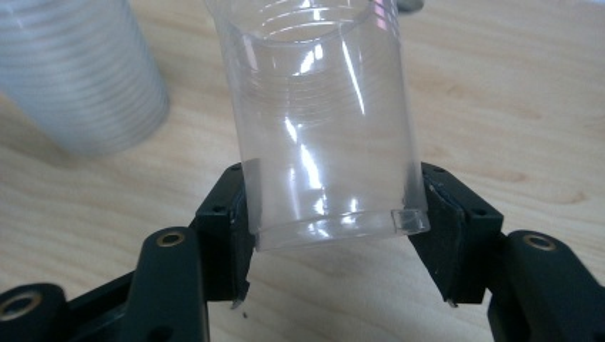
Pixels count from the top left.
Would the point at (x=236, y=147) be more than 40 cm from the camera in this shot?
A. Yes
B. No

B

Would the point at (x=328, y=198) be more than 10 cm from the camera in this shot?
A. No
B. Yes

A

Would the point at (x=495, y=247) be more than 3.6 cm from the camera in this shot?
A. Yes
B. No

A

Would the point at (x=93, y=271) be more than 7 cm from the camera in this shot?
A. No
B. Yes

B

Would the point at (x=535, y=110) be more than 50 cm from the camera in this shot?
A. Yes
B. No

B

